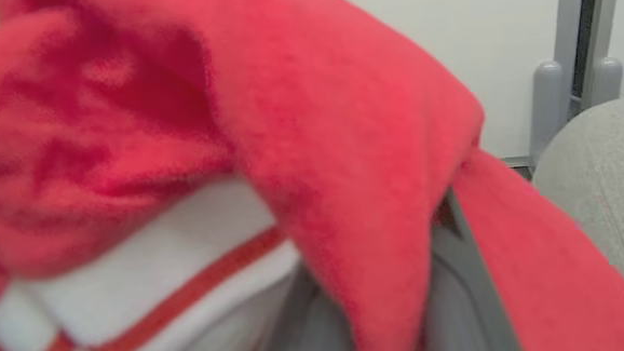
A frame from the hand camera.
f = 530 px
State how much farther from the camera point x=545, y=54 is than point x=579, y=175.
about 29.4 cm
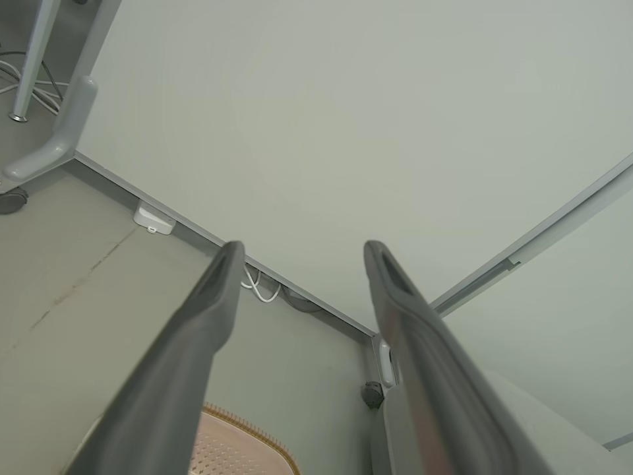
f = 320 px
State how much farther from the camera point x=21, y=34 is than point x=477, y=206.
about 25.4 cm
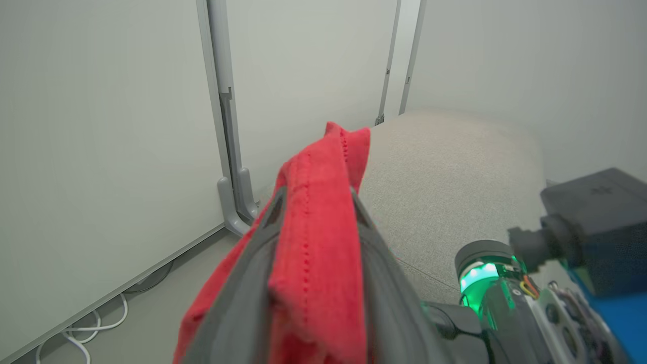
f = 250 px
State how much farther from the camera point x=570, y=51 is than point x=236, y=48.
about 27.0 cm
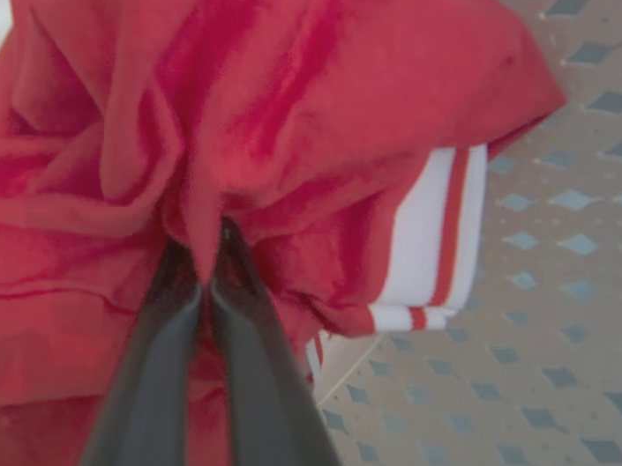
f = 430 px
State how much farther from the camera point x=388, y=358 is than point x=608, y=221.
about 4.2 cm
